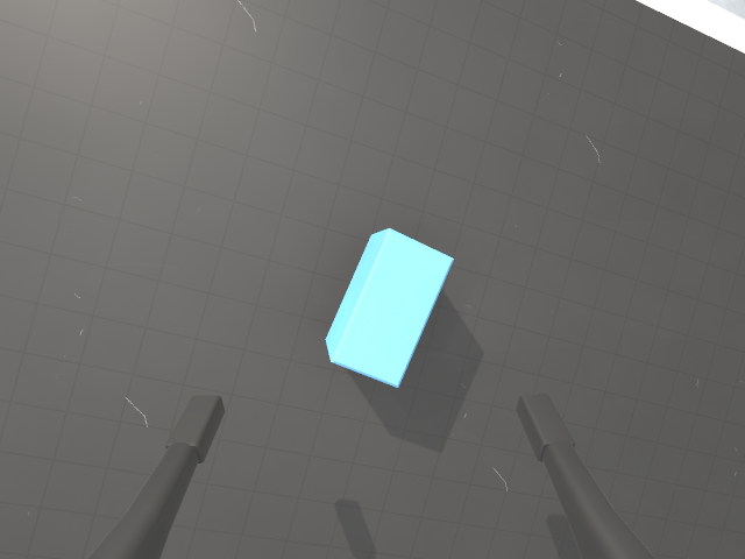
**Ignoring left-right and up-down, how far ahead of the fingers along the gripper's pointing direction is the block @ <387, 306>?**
Around 41 mm forward.

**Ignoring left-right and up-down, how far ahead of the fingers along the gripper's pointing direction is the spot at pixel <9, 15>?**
Around 112 mm forward.

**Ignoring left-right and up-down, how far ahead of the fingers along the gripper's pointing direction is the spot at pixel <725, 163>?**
Around 151 mm forward.

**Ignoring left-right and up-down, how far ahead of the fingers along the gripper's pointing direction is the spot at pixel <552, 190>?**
Around 123 mm forward.

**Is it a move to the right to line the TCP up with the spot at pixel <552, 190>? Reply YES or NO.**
YES

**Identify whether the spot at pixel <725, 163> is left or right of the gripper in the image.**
Right!

